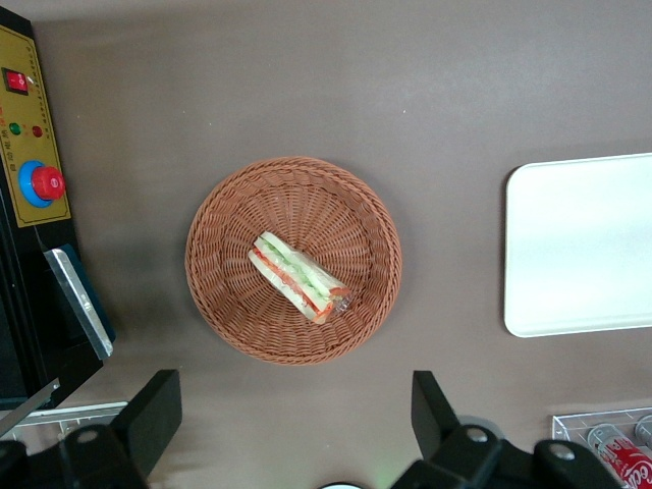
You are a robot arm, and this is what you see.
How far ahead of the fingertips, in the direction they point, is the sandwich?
13.2 inches

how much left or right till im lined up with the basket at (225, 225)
Left by 5.3 inches

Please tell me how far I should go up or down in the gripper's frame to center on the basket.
Up by 0.8 inches

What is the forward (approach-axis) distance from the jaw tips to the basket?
16.3 inches

